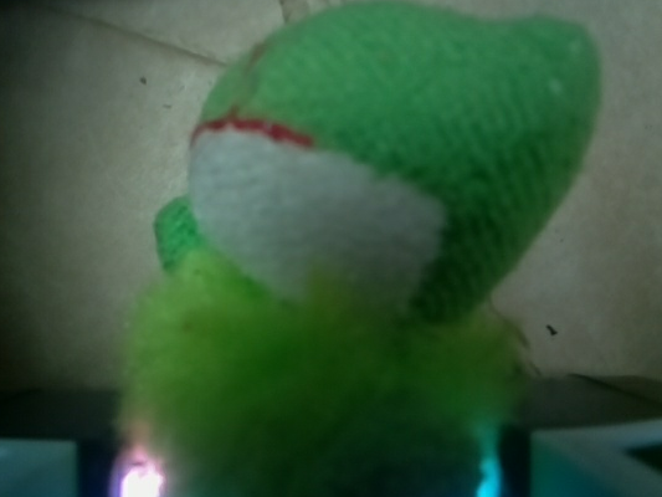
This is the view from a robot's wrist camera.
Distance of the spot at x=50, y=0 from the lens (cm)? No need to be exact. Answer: Approx. 6cm.
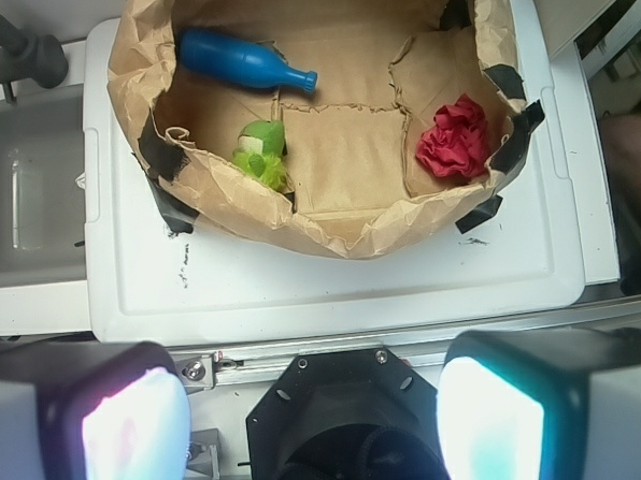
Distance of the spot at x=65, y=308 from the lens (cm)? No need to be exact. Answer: Approx. 29cm.
